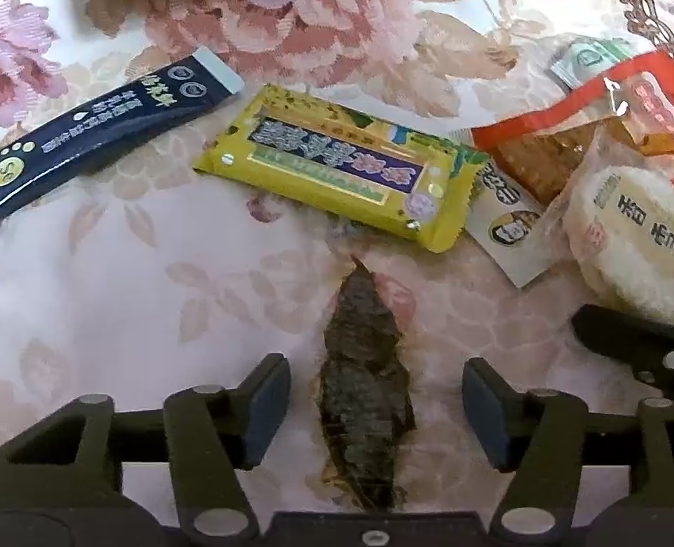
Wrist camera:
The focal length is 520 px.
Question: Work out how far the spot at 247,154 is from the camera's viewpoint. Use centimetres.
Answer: around 20 centimetres

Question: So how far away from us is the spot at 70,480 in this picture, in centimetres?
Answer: around 7 centimetres

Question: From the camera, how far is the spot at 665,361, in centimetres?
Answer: around 12 centimetres

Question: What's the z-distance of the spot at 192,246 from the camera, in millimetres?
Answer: around 187 millimetres

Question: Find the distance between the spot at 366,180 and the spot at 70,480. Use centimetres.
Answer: around 15 centimetres

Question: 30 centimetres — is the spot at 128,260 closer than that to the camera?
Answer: yes

